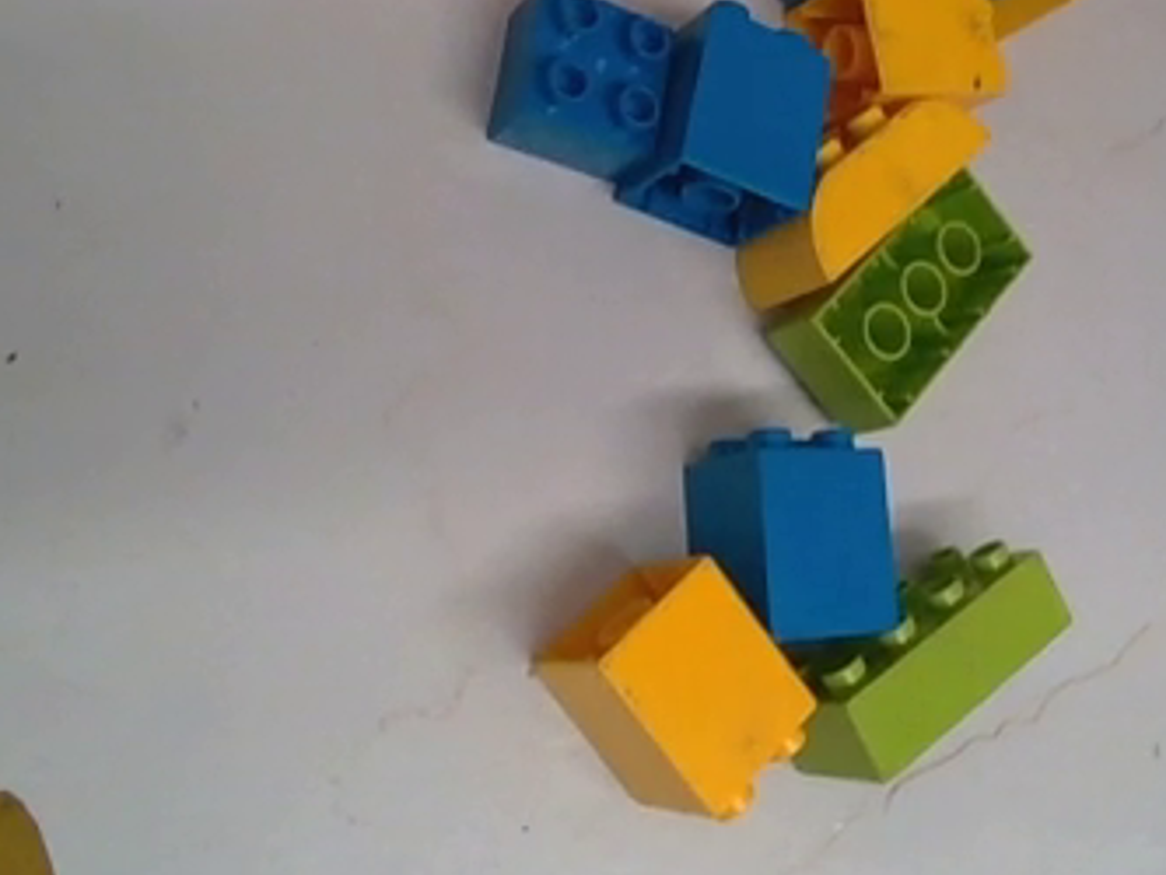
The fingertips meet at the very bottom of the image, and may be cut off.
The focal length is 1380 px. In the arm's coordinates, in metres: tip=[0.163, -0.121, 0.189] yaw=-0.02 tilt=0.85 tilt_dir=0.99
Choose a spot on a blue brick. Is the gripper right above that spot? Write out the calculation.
Blue brick: pixel (730, 173)
Where the gripper would land: (215, 756)
Error right in the picture: about 0.087 m
Error up in the picture: about 0.115 m
Picture right, in the arm's axes = (cos(yaw), sin(yaw)) = (cos(-0.02), sin(-0.02)) = (1.000, -0.020)
Picture up, in the arm's axes = (-sin(yaw), cos(yaw)) = (0.020, 1.000)
Move = error right * picture right + error up * picture up = 0.087 * (1.000, -0.020) + 0.115 * (0.020, 1.000) = (0.089, 0.113) m
New position = tip + move = (0.163, -0.121) + (0.089, 0.113) = (0.252, -0.008) m
Distance to move = sqrt(0.089^2 + 0.113^2) = 0.144 m
Lined up (within 0.02 m)? 0.144 >= 0.02, so no
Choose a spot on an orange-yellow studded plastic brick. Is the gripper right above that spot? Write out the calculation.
Orange-yellow studded plastic brick: pixel (667, 673)
Where the gripper would land: (215, 756)
Error right in the picture: about 0.074 m
Error up in the picture: about 0.014 m
Picture right, in the arm's axes = (cos(yaw), sin(yaw)) = (cos(-0.02), sin(-0.02)) = (1.000, -0.020)
Picture up, in the arm's axes = (-sin(yaw), cos(yaw)) = (0.020, 1.000)
Move = error right * picture right + error up * picture up = 0.074 * (1.000, -0.020) + 0.014 * (0.020, 1.000) = (0.074, 0.013) m
New position = tip + move = (0.163, -0.121) + (0.074, 0.013) = (0.237, -0.108) m
Distance to move = sqrt(0.074^2 + 0.013^2) = 0.075 m
Lined up (within 0.02 m)? 0.075 >= 0.02, so no
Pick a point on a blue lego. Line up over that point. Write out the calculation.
Blue lego: pixel (793, 509)
Where the gripper would land: (215, 756)
Error right in the picture: about 0.102 m
Error up in the picture: about 0.046 m
Picture right, in the arm's axes = (cos(yaw), sin(yaw)) = (cos(-0.02), sin(-0.02)) = (1.000, -0.020)
Picture up, in the arm's axes = (-sin(yaw), cos(yaw)) = (0.020, 1.000)
Move = error right * picture right + error up * picture up = 0.102 * (1.000, -0.020) + 0.046 * (0.020, 1.000) = (0.103, 0.044) m
New position = tip + move = (0.163, -0.121) + (0.103, 0.044) = (0.266, -0.077) m
Distance to move = sqrt(0.103^2 + 0.044^2) = 0.112 m
Lined up before moving (within 0.02 m)? 0.112 >= 0.02, so no
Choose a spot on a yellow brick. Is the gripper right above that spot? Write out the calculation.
Yellow brick: pixel (894, 166)
Where the gripper would land: (215, 756)
Error right in the picture: about 0.130 m
Error up in the picture: about 0.124 m
Picture right, in the arm's axes = (cos(yaw), sin(yaw)) = (cos(-0.02), sin(-0.02)) = (1.000, -0.020)
Picture up, in the arm's axes = (-sin(yaw), cos(yaw)) = (0.020, 1.000)
Move = error right * picture right + error up * picture up = 0.130 * (1.000, -0.020) + 0.124 * (0.020, 1.000) = (0.132, 0.121) m
New position = tip + move = (0.163, -0.121) + (0.132, 0.121) = (0.295, 0.000) m
Distance to move = sqrt(0.132^2 + 0.121^2) = 0.179 m
Lined up (within 0.02 m)? 0.179 >= 0.02, so no
